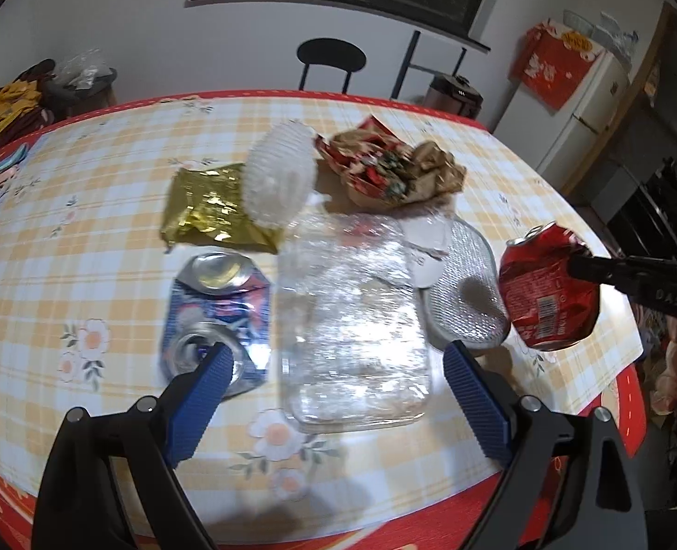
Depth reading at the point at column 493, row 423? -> 6.6 centimetres
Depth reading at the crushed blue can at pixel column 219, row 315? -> 20.5 centimetres
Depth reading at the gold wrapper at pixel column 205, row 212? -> 24.3 centimetres
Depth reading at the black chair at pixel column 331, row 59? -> 79.3 centimetres
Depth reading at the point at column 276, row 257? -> 25.6 centimetres
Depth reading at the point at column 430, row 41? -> 105.5 centimetres
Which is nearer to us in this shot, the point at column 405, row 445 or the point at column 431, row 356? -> the point at column 405, row 445
